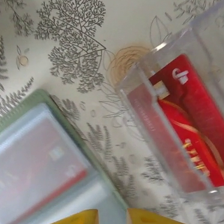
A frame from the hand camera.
Question: So is the boxed card near (198,137) left of the fingers, or right of them?
Answer: Right

Question: Compute the distance along the gripper's forward axis from the finger tips to the boxed card near (198,137).
Answer: 2.5 inches

Question: Please check if the fingers are aligned to the sleeved card near (27,167) within 1.4 inches.
Answer: No

